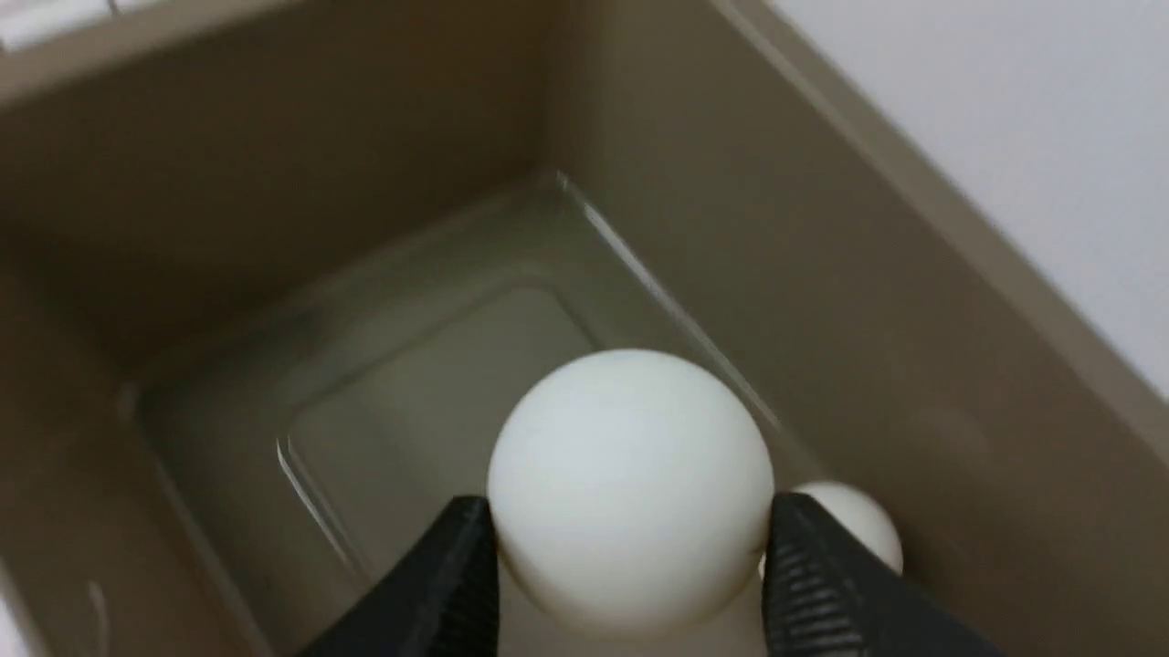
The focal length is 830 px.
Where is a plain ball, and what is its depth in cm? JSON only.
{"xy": [631, 484], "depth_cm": 10.3}
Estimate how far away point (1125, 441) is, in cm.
18.6
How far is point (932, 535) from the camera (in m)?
0.24
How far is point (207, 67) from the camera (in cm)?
18.1
